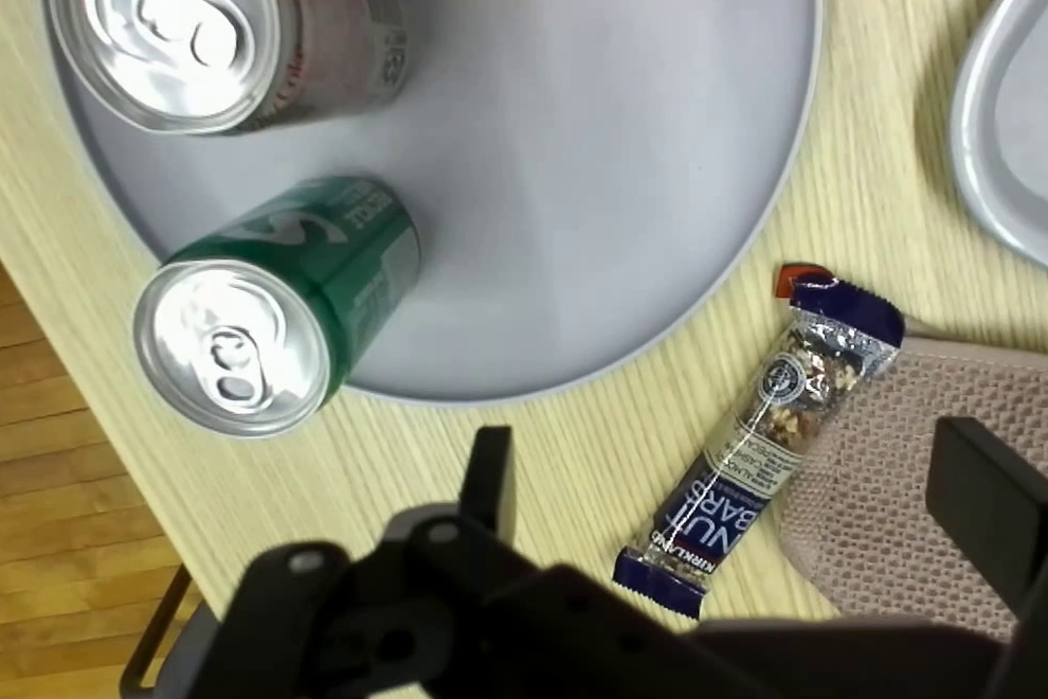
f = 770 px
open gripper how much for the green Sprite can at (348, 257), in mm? About 53 mm
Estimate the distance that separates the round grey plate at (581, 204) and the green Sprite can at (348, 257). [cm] About 9.7 cm
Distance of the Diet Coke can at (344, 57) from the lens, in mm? About 211 mm
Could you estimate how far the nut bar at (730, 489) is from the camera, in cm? About 31.3 cm
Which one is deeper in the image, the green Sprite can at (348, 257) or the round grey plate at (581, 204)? The round grey plate
